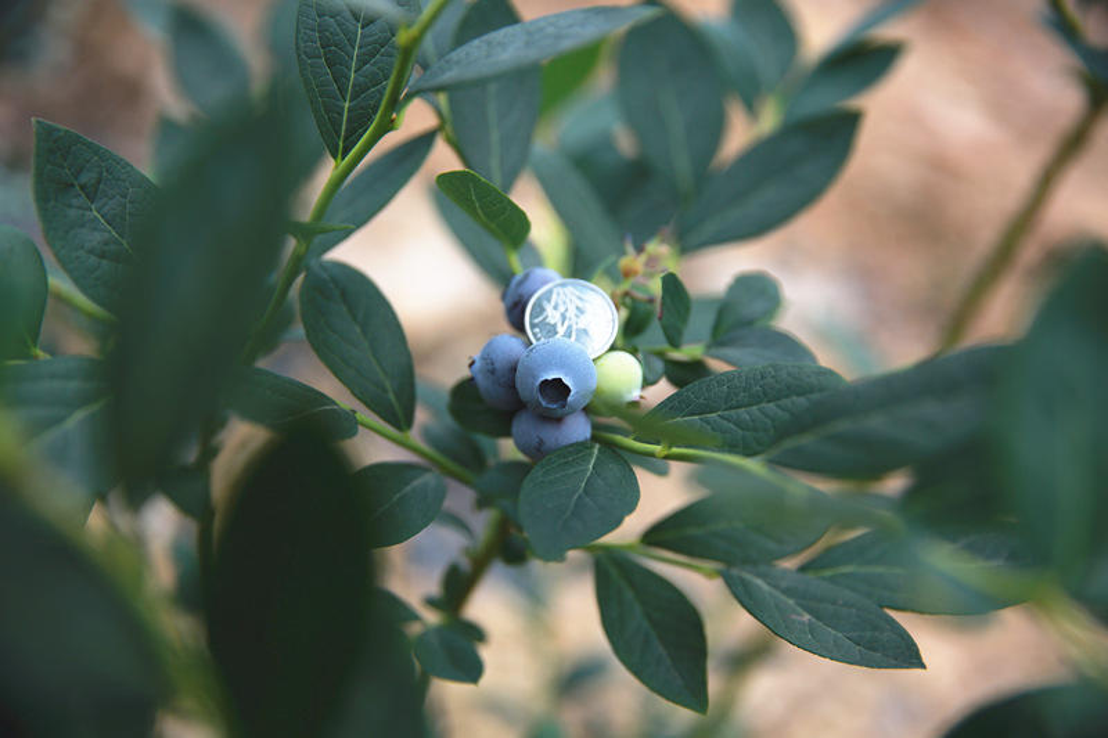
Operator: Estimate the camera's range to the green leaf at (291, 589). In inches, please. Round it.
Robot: 7 inches.
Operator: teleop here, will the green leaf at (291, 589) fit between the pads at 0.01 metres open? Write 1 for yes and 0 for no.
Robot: 0
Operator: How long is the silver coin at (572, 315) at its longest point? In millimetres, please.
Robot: 21 millimetres.
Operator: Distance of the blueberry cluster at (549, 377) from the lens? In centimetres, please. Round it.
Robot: 25 centimetres.
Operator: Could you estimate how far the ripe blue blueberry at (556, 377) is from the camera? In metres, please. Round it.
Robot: 0.25 metres.
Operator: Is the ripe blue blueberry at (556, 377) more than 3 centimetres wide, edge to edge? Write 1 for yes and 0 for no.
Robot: 0
